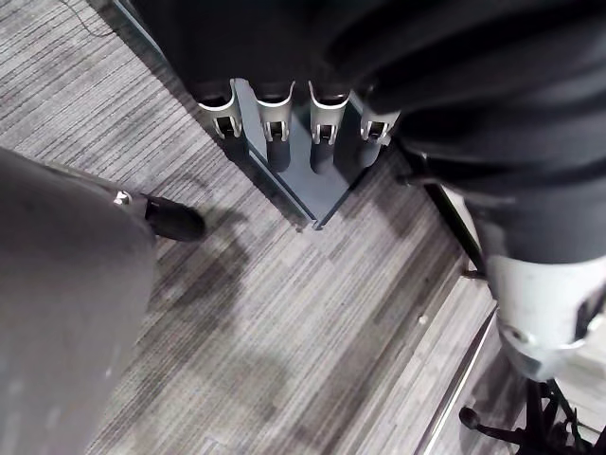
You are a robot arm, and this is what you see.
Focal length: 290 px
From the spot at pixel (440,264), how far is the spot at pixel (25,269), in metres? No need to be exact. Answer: 0.89 m.
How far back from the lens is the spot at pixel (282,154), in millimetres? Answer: 173 mm.
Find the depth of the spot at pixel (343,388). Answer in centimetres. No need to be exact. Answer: 71 cm.
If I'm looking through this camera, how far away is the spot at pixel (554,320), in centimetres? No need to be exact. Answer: 9 cm.
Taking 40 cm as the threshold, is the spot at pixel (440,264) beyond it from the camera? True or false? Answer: True.
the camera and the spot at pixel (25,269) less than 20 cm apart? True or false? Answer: True.
